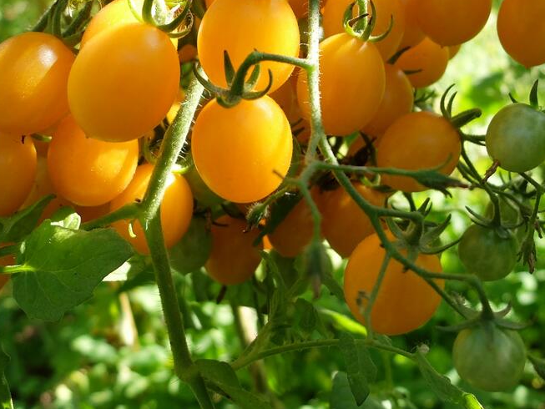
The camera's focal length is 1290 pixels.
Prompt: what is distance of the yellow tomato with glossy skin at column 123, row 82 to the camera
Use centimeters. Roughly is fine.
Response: 26 centimetres

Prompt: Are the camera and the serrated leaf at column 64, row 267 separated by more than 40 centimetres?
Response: No

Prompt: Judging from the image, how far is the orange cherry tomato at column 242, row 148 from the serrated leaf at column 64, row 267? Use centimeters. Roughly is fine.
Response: 5 centimetres

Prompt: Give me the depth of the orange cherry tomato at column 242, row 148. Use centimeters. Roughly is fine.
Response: 27 centimetres

